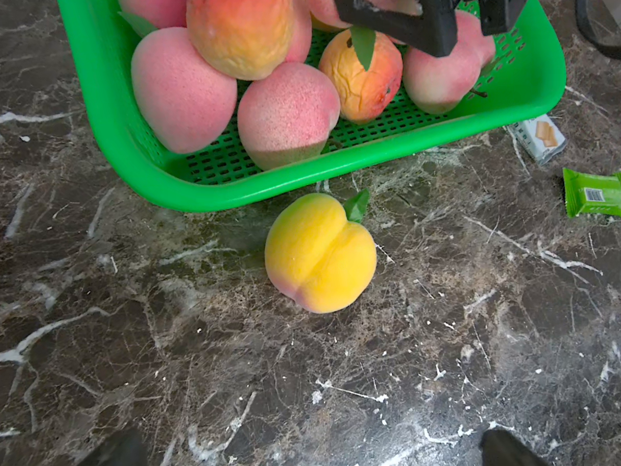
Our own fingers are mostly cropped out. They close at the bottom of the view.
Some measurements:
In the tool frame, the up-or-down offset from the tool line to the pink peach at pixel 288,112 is 6 cm up.
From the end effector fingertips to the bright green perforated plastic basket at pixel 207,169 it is 26 cm.
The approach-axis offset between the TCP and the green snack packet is 31 cm.
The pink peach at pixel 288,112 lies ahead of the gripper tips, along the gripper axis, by 20 cm.
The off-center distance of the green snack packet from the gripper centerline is 31 cm to the right.
